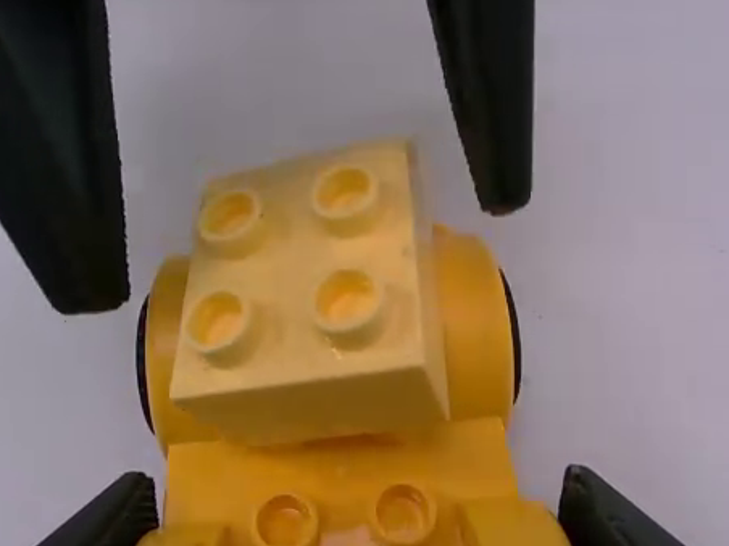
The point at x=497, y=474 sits 8.6cm from the camera.
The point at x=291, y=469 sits 8.9cm from the camera.
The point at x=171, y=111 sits 17.7cm from the camera.
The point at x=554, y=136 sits 16.4cm from the camera.
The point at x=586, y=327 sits 12.9cm from the camera.
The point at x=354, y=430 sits 8.3cm from the camera.
